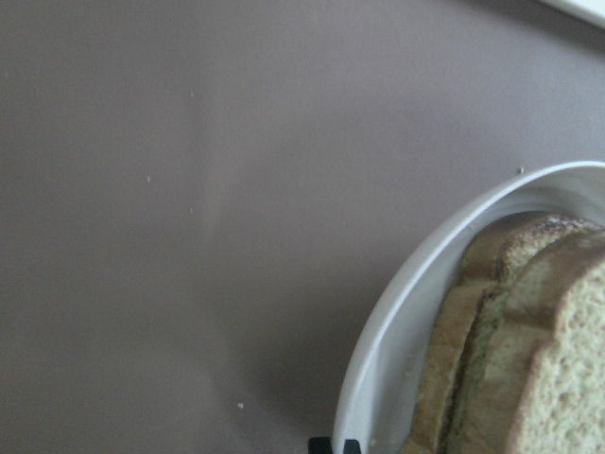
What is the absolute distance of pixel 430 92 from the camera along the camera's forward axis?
0.788 feet

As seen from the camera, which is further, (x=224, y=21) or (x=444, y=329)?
(x=224, y=21)

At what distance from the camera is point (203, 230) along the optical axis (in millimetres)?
204

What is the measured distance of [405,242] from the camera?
0.787 feet

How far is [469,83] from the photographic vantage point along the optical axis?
0.25m

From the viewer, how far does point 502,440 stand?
0.450ft

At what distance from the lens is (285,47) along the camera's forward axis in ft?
0.70

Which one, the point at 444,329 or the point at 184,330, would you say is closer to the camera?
the point at 444,329

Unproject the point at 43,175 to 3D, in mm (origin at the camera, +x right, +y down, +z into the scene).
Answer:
(-107, -22, 182)

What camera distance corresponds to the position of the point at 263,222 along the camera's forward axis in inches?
8.40

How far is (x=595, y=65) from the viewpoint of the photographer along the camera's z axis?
279 mm

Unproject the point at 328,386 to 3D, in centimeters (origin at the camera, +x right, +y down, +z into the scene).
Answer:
(1.3, 8.1, 22.8)

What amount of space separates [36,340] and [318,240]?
13.2 centimetres

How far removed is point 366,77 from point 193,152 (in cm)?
9.7

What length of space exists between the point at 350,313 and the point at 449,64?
14.7cm

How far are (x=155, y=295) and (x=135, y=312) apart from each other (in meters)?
0.01

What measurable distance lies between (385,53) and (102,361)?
0.20m

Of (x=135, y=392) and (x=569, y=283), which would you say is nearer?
(x=569, y=283)

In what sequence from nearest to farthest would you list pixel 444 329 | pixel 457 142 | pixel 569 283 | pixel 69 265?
pixel 569 283 → pixel 444 329 → pixel 69 265 → pixel 457 142

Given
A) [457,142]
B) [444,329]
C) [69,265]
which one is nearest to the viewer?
[444,329]

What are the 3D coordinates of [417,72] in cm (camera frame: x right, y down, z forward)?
(6.2, -8.5, 23.7)

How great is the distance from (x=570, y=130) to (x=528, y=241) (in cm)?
15.6

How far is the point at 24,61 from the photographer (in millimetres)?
178
